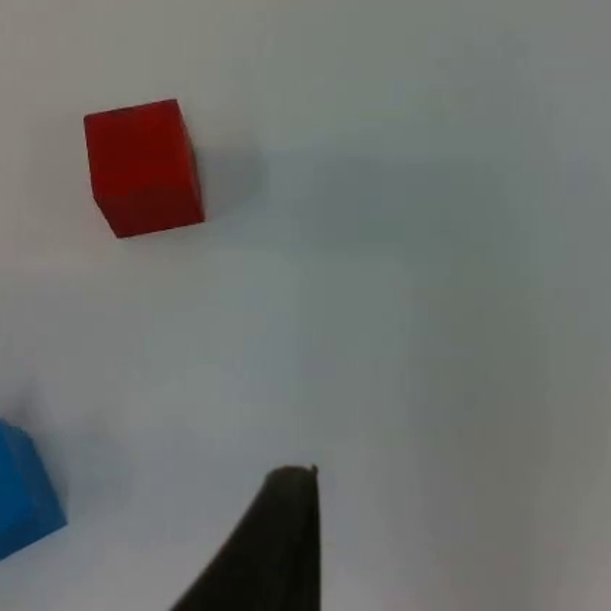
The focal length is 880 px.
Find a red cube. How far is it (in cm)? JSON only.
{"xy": [143, 160], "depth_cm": 44.4}
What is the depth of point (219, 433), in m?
0.44
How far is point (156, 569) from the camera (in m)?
0.42
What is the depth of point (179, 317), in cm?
46.5
